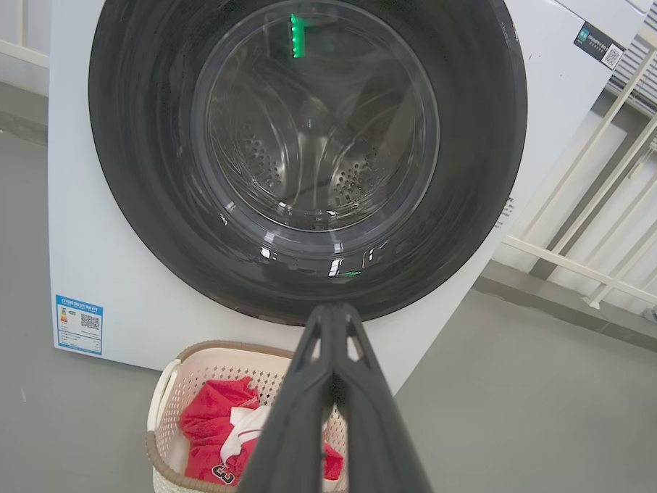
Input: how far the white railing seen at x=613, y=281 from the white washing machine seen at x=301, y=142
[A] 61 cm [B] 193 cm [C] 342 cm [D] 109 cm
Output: [B] 193 cm
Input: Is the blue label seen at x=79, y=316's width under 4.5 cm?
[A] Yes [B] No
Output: [B] No
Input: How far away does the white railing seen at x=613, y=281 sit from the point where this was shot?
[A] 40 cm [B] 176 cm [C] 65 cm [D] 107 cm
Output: [B] 176 cm
